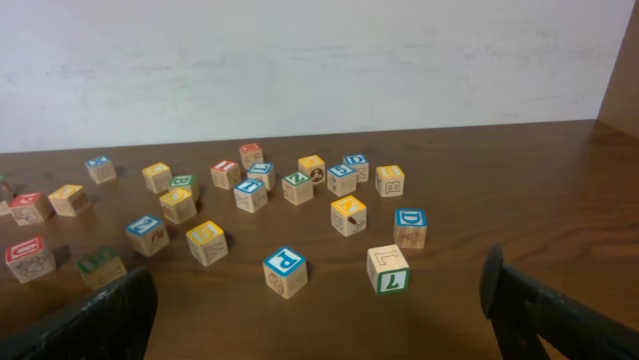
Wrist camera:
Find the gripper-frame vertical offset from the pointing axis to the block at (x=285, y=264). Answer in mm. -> Shift 123 mm down.
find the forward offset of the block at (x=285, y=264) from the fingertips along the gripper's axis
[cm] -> 16 cm along the approach axis.
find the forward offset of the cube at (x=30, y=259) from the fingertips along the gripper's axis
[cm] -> 19 cm along the approach axis.
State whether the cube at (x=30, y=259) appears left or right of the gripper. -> Looks like left.
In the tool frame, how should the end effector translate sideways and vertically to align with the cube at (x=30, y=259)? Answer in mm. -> It's 292 mm left and 139 mm down.
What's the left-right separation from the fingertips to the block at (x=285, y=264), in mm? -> Best guess: 30 mm left.
